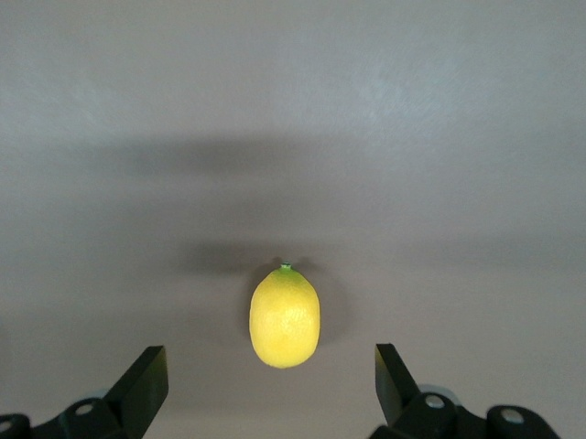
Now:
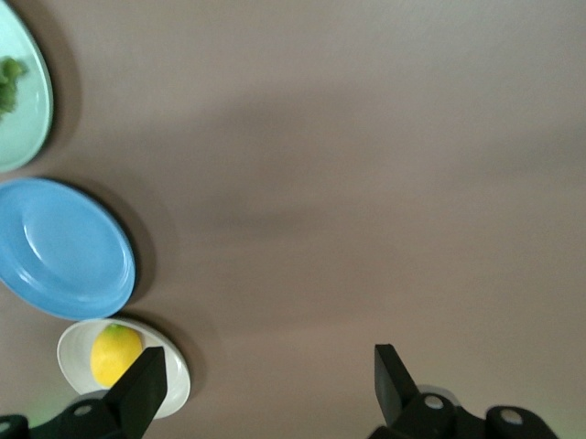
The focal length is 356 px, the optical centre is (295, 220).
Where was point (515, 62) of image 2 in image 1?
[363, 262]
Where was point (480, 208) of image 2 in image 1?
[327, 385]
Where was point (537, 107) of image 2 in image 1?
[383, 305]
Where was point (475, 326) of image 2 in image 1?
out of view
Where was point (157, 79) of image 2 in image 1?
[14, 199]
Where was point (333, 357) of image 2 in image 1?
out of view
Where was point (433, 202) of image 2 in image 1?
[282, 372]
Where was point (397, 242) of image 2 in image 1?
[244, 405]
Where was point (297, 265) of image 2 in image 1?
hidden
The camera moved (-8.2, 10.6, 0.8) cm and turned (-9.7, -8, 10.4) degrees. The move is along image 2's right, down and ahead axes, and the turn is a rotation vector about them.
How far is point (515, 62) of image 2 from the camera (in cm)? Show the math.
Match in image 1: (363, 262)
Lens distortion: small
With the camera's turn undone = (363, 262) rotated by (9.7, 8, -10.4) degrees = (417, 184)
Shift in y = 184 - 62 = 122 px
Pixels from centre = 184 - 220 = -36 px
Depth = (focal length * move down - pixels from centre * move ahead) / shift = (356 * 10.6 - (-36) * 0.8) / 122 = (3773.6 - (-28.8)) / 122 = 3802.4 / 122 = 31.2 cm
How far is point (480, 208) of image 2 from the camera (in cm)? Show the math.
Match in image 1: (327, 385)
Lens distortion: small
With the camera's turn undone = (327, 385) rotated by (9.7, 8, -10.4) degrees = (398, 308)
Shift in y = 308 - 208 = 100 px
Pixels from centre = 308 - 220 = 88 px
Depth = (focal length * move down - pixels from centre * move ahead) / shift = (356 * 10.6 - 88 * 0.8) / 100 = (3773.6 - 70.4) / 100 = 3703.2 / 100 = 37.0 cm
